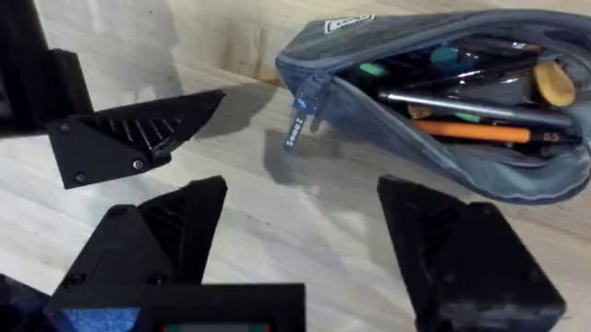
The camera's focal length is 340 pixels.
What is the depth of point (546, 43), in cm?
22.4
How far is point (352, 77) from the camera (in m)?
0.261
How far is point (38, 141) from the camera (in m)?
0.397
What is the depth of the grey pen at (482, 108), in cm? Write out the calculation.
Physical size ≈ 13.5 cm
Edges: (379, 94), (573, 121)
Size in pixels = √((573 − 379)² + (121 − 94)²) = 196 px
Distance = focal length × physical size / size in pixels = 340 × 13.5 / 196 = 23.4 cm
